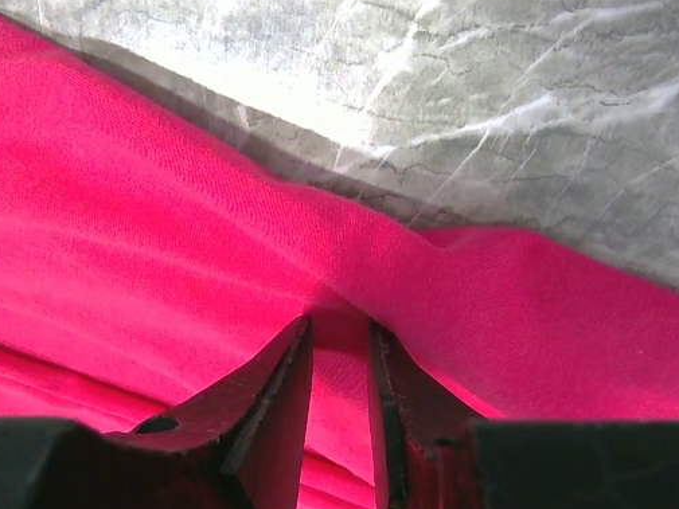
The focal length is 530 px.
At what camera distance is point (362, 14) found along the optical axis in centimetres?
11.0

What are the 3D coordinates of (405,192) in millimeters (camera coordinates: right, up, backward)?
(16, 15, -128)

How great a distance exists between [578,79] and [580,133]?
0.011 metres

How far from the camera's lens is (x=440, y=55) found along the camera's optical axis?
11.0cm

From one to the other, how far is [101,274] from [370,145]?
8.5cm

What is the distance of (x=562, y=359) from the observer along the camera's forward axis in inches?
5.34

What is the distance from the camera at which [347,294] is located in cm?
13.2

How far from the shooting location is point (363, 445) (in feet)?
0.542

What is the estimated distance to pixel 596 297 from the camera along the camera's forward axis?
0.415 feet

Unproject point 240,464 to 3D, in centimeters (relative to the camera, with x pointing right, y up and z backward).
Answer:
(-1.4, -2.9, -7.2)

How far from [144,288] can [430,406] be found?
9.7 cm

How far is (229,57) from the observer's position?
0.397ft

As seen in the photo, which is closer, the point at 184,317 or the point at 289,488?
the point at 289,488

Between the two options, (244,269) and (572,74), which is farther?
(244,269)

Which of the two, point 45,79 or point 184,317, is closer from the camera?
point 45,79

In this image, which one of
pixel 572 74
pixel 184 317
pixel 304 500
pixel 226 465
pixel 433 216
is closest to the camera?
pixel 226 465

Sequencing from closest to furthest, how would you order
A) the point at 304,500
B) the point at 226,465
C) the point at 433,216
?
1. the point at 226,465
2. the point at 433,216
3. the point at 304,500

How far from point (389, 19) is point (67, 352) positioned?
15.1cm

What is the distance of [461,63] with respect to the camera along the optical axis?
11.0 cm

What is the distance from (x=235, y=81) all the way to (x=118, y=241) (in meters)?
0.053

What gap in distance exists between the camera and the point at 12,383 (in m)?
0.188

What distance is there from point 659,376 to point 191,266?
12.6 cm

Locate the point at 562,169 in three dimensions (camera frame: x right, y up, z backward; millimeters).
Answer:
(50, 19, -116)
